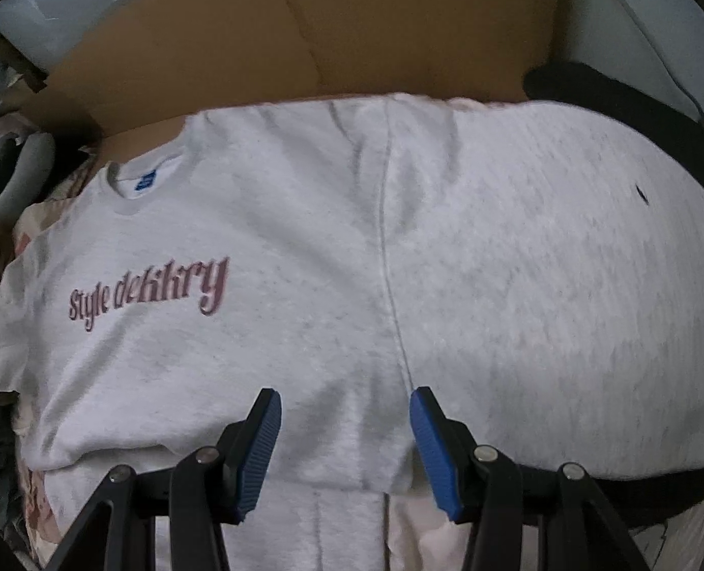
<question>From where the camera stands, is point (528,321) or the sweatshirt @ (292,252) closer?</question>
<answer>Point (528,321).</answer>
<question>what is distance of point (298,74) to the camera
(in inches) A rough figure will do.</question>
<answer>About 11 inches.</answer>
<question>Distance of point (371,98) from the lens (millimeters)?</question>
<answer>About 248 millimeters.</answer>
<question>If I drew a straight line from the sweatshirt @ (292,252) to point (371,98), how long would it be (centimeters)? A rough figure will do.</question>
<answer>About 16 centimeters.</answer>
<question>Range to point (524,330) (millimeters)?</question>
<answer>About 149 millimeters.</answer>
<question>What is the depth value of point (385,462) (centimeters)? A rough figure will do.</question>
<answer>About 16 centimeters.</answer>
